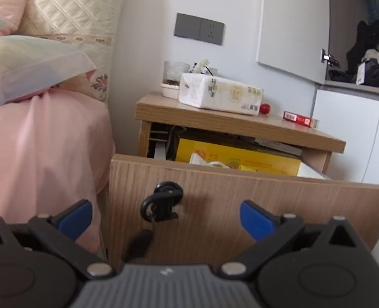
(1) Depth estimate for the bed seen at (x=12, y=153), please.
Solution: Around 15.0 centimetres
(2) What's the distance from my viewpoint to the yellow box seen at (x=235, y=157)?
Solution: Around 41.9 centimetres
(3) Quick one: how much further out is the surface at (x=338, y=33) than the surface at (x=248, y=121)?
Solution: Around 43.8 centimetres
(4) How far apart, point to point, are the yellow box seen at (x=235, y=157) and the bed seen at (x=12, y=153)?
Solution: Around 35.6 centimetres
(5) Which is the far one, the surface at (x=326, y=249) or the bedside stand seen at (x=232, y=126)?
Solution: The bedside stand seen at (x=232, y=126)
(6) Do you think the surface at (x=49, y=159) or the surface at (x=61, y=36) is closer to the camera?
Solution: The surface at (x=49, y=159)
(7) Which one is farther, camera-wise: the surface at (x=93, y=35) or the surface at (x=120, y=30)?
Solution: The surface at (x=120, y=30)
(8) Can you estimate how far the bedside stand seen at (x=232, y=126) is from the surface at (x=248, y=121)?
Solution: Around 2.7 centimetres
